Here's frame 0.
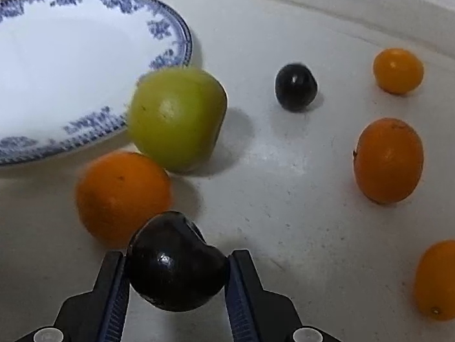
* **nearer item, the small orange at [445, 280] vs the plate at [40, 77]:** The small orange
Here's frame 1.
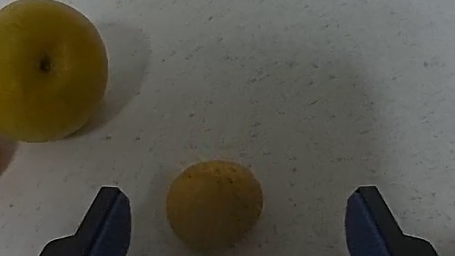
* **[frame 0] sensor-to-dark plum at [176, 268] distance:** 10.5 centimeters
